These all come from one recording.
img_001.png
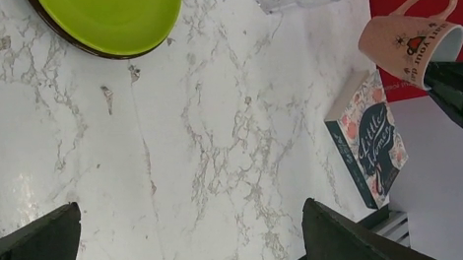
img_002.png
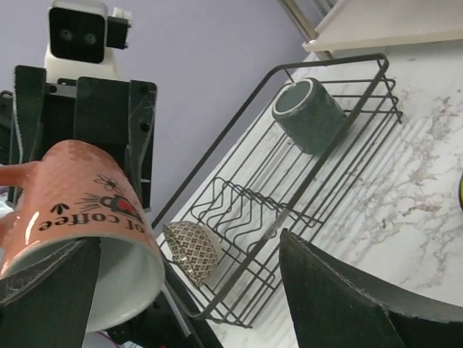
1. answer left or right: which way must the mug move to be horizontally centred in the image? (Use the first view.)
Left.
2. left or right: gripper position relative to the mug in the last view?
Right.
